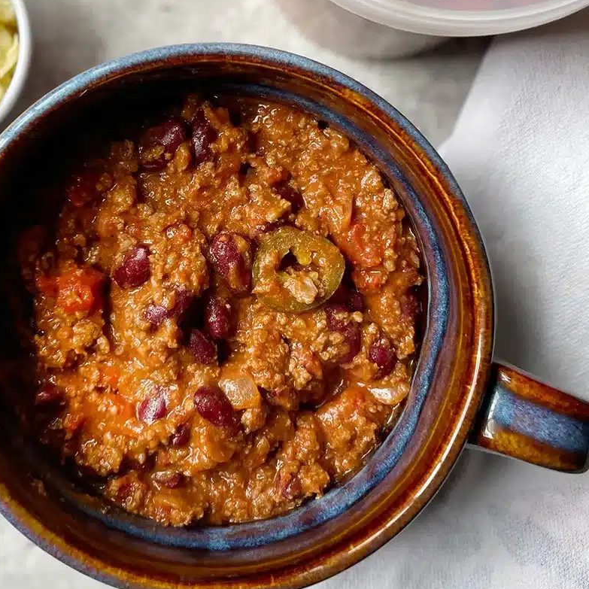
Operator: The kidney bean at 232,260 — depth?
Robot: 31 centimetres.
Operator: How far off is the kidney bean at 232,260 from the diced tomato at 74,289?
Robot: 4 centimetres.
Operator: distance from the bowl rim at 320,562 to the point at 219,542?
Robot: 3 centimetres.
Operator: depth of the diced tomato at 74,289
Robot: 31 centimetres.
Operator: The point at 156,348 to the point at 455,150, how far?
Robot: 11 centimetres.
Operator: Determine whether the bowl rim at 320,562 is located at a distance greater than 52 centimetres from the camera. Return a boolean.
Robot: False
